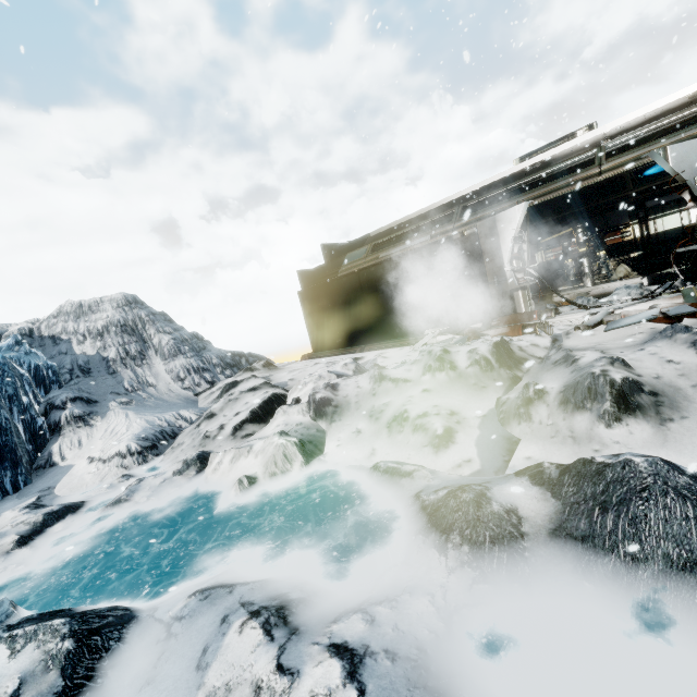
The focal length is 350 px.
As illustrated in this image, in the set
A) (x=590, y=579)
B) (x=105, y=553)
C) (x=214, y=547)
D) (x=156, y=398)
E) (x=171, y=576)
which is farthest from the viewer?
(x=156, y=398)

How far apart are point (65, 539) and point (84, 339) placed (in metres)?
10.7

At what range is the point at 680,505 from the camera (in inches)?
102

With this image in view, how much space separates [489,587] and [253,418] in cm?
612

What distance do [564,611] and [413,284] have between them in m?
9.44

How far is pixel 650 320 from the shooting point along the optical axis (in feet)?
20.5

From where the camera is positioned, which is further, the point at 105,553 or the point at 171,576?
the point at 105,553

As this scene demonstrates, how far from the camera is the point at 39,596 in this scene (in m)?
4.59

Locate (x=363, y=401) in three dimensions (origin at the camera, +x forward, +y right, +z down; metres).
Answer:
(6.93, 0.29, 1.05)

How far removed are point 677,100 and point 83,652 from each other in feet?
46.8

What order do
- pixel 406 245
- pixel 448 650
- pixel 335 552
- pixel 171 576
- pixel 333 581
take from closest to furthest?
pixel 448 650
pixel 333 581
pixel 335 552
pixel 171 576
pixel 406 245

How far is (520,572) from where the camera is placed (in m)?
2.90

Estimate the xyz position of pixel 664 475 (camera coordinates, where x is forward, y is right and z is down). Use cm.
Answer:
(275, 250, 100)

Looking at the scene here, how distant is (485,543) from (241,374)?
441 inches

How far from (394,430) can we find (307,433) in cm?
184

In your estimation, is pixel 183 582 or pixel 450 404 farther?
pixel 450 404

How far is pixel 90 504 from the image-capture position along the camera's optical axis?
670cm

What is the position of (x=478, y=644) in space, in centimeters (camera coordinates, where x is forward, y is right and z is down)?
(253, 94, 214)

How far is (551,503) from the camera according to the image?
3.27 meters

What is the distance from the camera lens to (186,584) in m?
3.88

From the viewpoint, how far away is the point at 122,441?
349 inches

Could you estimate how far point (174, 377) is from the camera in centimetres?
1335
